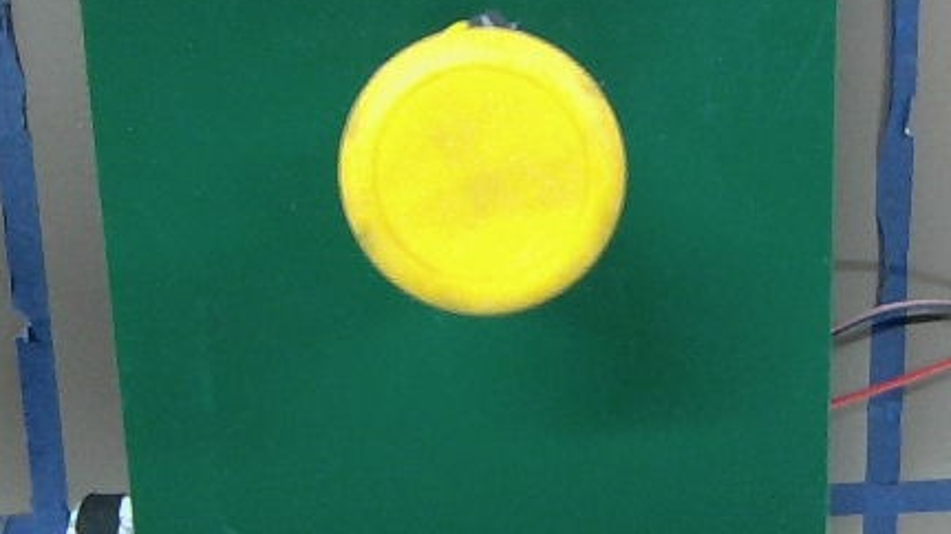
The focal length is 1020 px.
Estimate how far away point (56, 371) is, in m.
0.28
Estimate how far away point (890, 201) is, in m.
0.28
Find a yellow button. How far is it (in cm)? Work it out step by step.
Pixel: (486, 197)
Edge pixels: (353, 106), (611, 235)
Size in pixels = sqrt((611 - 353)^2 + (235 - 106)^2) = 288 px
Physical size: about 4.6 cm
Depth = focal length * physical size / size in pixels = 1020 * 4.6 / 288 = 16.3 cm
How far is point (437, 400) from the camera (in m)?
0.21
